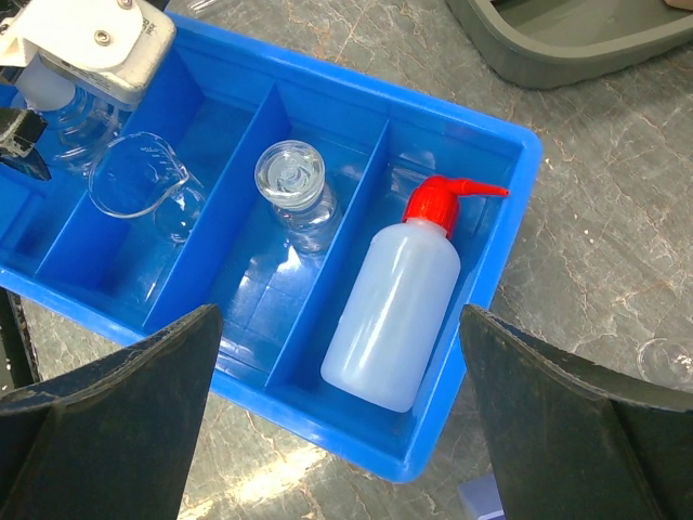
1. Estimate how far from the lens the squeeze bottle seen at column 383, row 340 is. Answer in cm.
approx. 23.9 cm
2. How far is the glassware seen at column 138, row 178 from where the fingertips are in cm?
approx. 23.1 cm
3. How far away is the blue tray seen at column 230, row 94 from the hand's fingertips in cm?
approx. 24.8 cm
4. Is the squeeze bottle seen at column 383, row 340 leftwards compared to the claw?
nope
